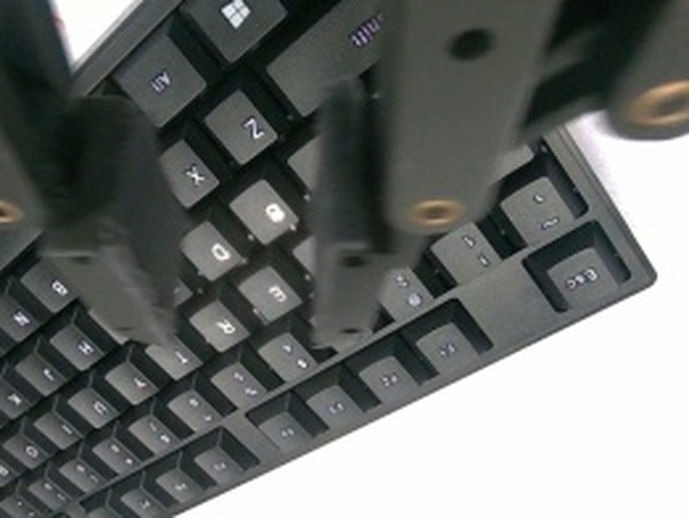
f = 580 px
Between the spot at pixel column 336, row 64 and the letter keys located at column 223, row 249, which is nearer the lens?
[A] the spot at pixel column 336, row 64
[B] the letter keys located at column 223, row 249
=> A
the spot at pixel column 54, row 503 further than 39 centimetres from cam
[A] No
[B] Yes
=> A
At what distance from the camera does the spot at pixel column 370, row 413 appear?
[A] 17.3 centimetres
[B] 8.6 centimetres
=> A
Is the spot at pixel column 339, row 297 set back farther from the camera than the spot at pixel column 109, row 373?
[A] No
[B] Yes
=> A
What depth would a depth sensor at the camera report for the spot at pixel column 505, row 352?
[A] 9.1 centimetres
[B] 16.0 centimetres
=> B
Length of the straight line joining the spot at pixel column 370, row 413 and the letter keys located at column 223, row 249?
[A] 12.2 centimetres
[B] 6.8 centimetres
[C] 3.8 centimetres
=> B
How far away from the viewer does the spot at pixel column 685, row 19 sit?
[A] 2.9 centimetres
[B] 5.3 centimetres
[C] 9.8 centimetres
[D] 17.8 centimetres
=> B
